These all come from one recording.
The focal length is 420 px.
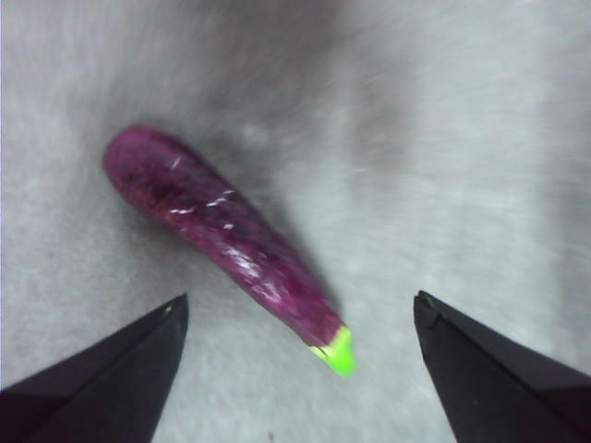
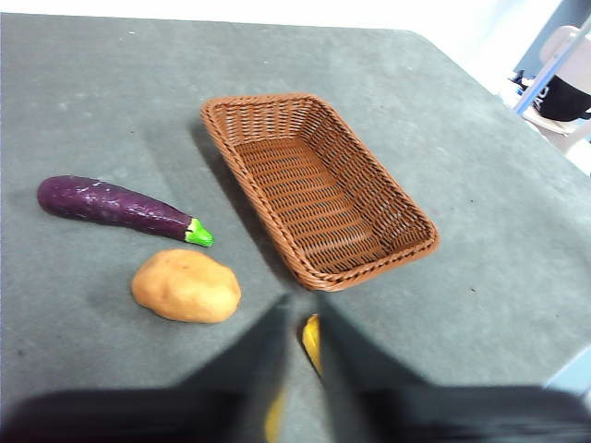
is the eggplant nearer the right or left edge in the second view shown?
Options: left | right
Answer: left
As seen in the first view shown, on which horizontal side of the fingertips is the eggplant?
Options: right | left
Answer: left
